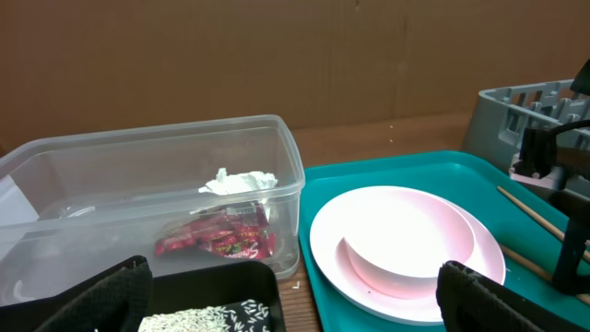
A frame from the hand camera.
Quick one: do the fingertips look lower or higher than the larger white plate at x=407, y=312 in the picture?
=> higher
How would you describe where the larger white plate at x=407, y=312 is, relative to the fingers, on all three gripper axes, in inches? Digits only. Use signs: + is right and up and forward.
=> (+3.7, -5.7, +3.9)
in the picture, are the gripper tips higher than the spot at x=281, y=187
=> no
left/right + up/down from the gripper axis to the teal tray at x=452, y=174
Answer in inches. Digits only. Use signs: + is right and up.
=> (+9.2, -5.4)
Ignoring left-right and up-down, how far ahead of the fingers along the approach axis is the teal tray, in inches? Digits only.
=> 12.9
